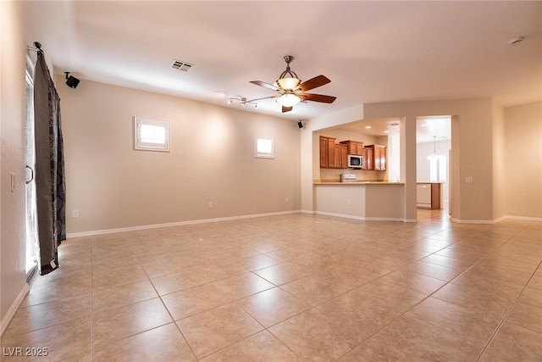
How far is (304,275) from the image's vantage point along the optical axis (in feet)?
8.27

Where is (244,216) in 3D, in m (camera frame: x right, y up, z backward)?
(-0.71, -0.95, -6.35)

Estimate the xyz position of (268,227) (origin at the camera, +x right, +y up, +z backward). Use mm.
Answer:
(-46, -1002, -5102)

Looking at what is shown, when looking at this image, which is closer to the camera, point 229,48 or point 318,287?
point 318,287

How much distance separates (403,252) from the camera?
329 centimetres

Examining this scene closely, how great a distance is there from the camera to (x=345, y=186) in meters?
6.45

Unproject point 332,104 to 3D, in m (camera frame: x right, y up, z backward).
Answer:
(1.51, 1.88, -5.85)

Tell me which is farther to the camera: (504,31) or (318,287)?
(504,31)

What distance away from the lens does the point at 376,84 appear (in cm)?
457

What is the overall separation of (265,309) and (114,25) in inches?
139

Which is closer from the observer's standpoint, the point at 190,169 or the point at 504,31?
the point at 504,31

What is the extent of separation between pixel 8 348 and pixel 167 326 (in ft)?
2.92

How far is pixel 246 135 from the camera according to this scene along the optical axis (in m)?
6.40

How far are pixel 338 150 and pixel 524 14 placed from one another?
17.8 feet

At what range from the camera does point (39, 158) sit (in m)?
2.48

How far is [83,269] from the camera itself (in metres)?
2.73

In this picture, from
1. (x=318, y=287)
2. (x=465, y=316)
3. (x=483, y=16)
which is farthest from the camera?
(x=483, y=16)

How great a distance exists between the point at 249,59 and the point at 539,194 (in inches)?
297

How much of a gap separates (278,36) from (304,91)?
939mm

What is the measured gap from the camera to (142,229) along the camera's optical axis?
4895 mm

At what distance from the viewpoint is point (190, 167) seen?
5.52 m

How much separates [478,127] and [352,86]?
10.8 ft

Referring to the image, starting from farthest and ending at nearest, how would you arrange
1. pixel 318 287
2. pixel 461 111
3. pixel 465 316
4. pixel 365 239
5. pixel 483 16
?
1. pixel 461 111
2. pixel 365 239
3. pixel 483 16
4. pixel 318 287
5. pixel 465 316
